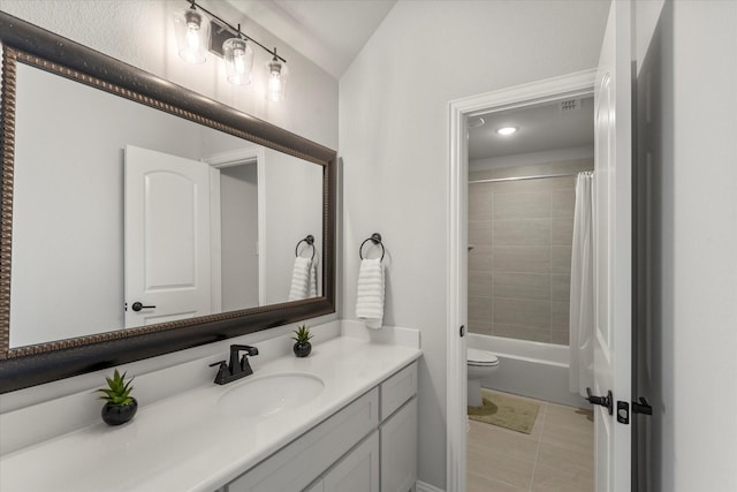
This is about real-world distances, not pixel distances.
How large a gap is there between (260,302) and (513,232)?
283 centimetres

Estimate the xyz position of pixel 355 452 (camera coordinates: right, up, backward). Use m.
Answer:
(-0.05, -0.78, -1.31)

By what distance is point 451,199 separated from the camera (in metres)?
1.73

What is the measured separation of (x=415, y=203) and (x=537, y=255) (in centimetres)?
217

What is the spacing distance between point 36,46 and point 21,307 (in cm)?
70

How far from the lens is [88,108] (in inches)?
41.6

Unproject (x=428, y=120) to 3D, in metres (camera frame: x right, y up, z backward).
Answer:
(0.32, 0.66, -1.82)

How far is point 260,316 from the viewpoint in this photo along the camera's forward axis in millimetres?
1614

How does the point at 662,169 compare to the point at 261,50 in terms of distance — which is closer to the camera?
the point at 662,169

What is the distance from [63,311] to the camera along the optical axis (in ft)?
3.30

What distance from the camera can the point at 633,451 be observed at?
1.14 metres

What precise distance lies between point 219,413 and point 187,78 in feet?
3.99

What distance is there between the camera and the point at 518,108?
5.38ft

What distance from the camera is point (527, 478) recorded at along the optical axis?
2018mm

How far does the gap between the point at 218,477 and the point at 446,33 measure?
6.65 ft

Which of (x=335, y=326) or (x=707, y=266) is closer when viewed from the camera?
(x=707, y=266)

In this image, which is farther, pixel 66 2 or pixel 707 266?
pixel 66 2

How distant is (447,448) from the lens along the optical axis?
1.77 meters

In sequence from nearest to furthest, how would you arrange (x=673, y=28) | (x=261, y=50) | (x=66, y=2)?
1. (x=673, y=28)
2. (x=66, y=2)
3. (x=261, y=50)

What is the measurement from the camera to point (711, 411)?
61 centimetres

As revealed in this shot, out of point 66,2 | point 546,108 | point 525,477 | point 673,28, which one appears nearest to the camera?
point 673,28

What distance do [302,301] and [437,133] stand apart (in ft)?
3.71

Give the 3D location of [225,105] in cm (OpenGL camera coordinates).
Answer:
(-60, 59, -145)
